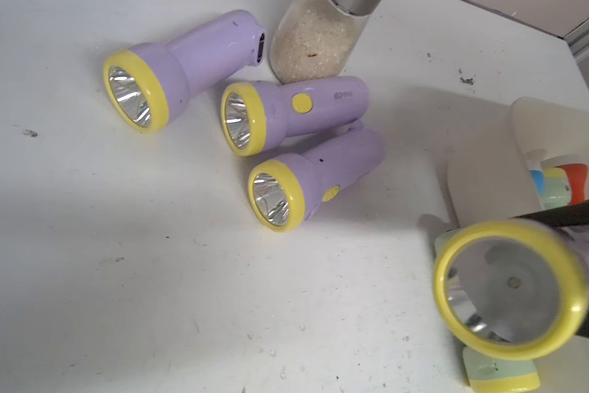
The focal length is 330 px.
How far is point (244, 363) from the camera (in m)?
0.20
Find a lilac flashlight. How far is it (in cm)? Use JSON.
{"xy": [155, 75], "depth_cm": 19.0}
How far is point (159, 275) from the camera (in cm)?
20.1
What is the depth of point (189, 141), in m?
0.24
